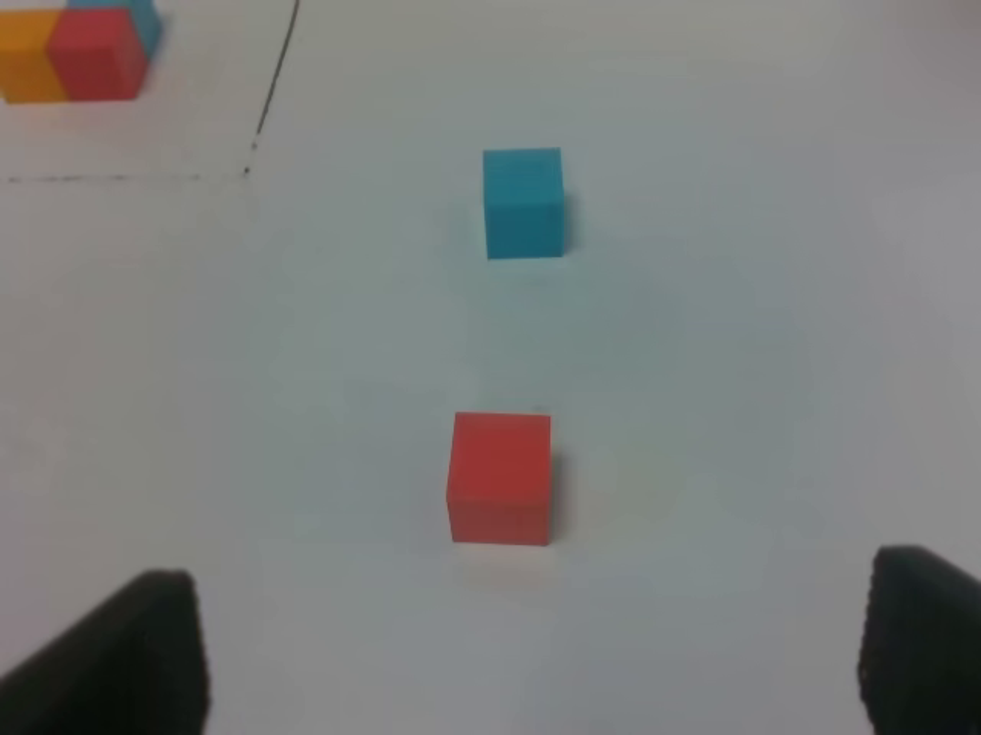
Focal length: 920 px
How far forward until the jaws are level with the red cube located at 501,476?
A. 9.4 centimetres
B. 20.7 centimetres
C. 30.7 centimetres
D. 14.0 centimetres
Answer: B.
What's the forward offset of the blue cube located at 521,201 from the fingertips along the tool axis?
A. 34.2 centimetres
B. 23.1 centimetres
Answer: A.
